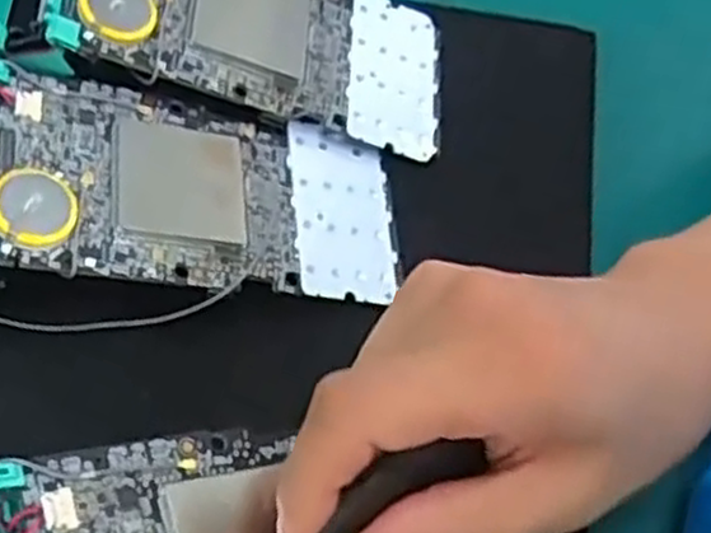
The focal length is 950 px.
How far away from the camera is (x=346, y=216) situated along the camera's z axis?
0.31 meters

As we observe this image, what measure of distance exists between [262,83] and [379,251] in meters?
0.07

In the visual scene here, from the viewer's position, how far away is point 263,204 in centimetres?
29.9

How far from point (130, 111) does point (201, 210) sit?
0.130 feet

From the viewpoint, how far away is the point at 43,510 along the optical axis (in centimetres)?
21.6

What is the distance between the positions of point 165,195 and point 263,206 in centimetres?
3.3

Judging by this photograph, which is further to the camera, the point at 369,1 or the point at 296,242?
the point at 369,1

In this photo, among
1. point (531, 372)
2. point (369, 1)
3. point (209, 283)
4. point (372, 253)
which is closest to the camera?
point (531, 372)

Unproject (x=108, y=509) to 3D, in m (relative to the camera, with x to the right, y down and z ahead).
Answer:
(-0.060, 0.059, 0.224)

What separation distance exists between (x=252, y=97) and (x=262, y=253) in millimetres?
53

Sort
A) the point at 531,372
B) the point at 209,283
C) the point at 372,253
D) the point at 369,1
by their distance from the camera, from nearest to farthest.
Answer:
the point at 531,372 < the point at 209,283 < the point at 372,253 < the point at 369,1

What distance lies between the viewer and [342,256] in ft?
0.99

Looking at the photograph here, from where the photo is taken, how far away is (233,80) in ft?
1.00

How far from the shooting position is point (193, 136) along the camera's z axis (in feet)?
0.97

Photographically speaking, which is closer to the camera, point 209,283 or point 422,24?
point 209,283

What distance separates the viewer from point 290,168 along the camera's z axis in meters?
0.31

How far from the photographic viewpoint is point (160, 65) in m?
0.29

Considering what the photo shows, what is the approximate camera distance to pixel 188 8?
306mm

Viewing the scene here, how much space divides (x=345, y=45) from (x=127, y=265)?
0.12 meters

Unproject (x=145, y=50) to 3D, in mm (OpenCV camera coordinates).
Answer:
(-65, -67, 292)

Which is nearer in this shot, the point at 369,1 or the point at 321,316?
the point at 321,316

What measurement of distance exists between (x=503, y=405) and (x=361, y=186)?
0.12 meters

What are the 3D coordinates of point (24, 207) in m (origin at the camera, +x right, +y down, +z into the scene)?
(-0.093, -0.017, 0.260)
